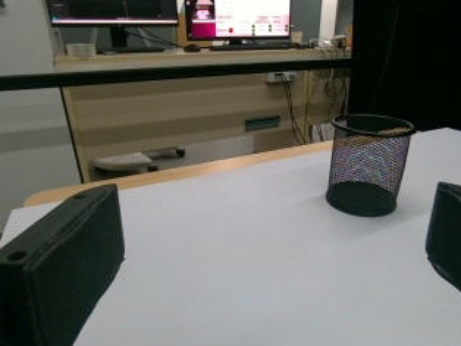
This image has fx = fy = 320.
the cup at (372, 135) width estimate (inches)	3.0
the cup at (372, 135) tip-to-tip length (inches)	4.8
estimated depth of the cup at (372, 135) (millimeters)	320
